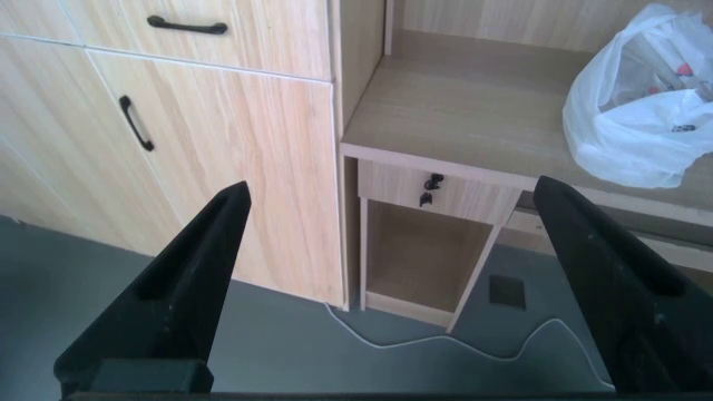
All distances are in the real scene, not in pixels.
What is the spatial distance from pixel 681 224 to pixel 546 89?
31.7 cm

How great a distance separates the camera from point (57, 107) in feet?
2.35

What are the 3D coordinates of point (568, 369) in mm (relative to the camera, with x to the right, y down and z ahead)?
(558, 426, 971)

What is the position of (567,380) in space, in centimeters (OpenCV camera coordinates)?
(54.7, 44.9, 95.7)

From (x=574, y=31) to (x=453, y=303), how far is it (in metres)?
0.69

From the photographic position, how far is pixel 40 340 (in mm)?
1086

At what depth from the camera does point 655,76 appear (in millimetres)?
639

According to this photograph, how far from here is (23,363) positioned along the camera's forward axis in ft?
3.45

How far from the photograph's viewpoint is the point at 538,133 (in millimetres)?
618

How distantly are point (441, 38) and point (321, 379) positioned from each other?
900 mm

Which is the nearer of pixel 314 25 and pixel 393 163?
pixel 314 25

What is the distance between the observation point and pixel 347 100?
589 mm

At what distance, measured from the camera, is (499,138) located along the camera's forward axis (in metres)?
0.61

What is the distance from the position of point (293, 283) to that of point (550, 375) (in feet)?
2.38

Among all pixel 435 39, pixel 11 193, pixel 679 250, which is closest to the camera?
pixel 679 250

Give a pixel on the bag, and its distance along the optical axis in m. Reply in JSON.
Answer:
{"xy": [657, 95], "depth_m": 0.457}

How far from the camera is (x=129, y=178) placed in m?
0.83

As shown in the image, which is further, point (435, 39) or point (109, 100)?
point (435, 39)
